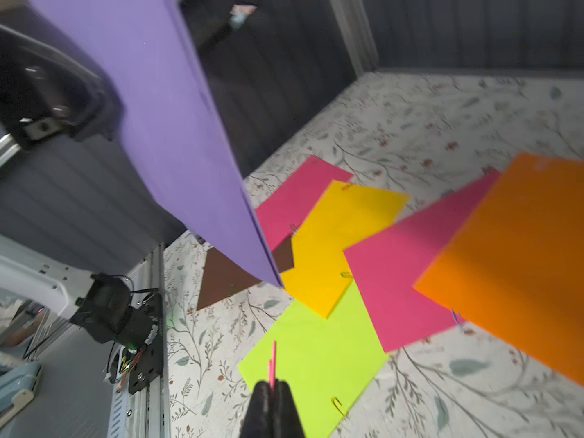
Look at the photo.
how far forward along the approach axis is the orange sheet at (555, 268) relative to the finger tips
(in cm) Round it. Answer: 15
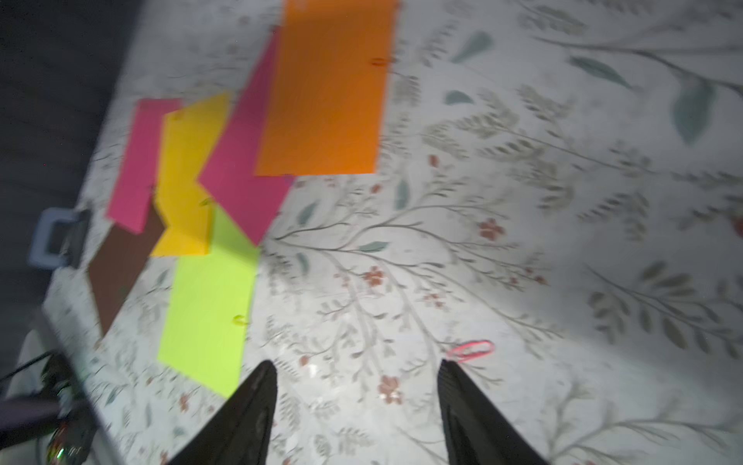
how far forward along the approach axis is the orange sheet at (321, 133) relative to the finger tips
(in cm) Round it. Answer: 21
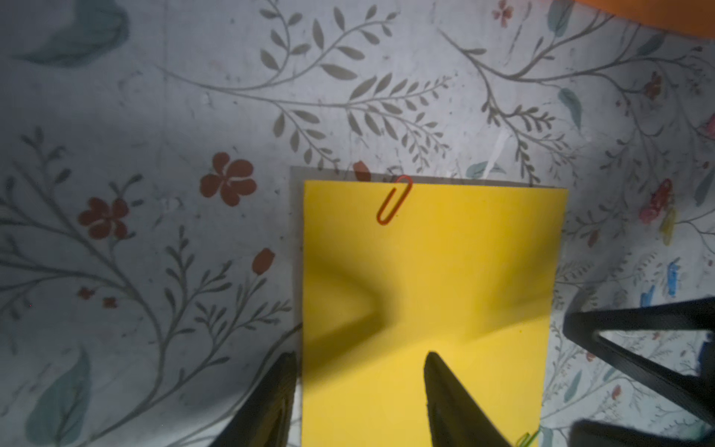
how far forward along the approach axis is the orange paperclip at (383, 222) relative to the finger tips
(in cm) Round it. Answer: 3
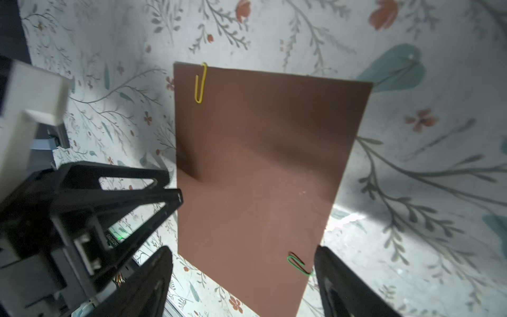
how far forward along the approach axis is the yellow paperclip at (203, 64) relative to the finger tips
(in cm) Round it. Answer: 9
